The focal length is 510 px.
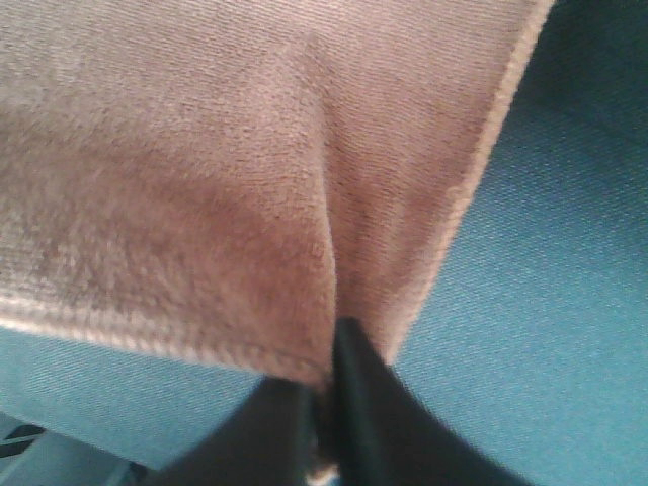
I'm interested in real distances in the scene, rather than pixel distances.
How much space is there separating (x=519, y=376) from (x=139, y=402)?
201 millimetres

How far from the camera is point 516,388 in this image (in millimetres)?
244

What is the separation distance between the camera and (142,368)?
0.270 meters

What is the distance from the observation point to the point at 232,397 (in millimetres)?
271

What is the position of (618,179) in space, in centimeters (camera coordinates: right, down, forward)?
(11.1, -1.7, 19.3)

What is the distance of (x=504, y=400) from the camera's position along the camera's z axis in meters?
0.248

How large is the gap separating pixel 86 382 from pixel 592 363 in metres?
0.258

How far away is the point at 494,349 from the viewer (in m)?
0.235

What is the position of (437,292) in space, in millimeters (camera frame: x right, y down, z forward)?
(51, 30, 226)

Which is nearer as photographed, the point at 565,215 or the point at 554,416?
the point at 565,215

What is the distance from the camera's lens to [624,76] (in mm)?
177

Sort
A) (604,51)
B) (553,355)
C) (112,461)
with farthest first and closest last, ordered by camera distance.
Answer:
(112,461) → (553,355) → (604,51)

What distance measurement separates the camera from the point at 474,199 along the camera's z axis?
0.670 ft

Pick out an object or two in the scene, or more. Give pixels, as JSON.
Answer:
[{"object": "towel", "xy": [223, 171]}]

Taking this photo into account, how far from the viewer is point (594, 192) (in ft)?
0.643

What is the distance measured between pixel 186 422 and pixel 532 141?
0.230m

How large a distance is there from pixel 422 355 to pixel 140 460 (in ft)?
0.611
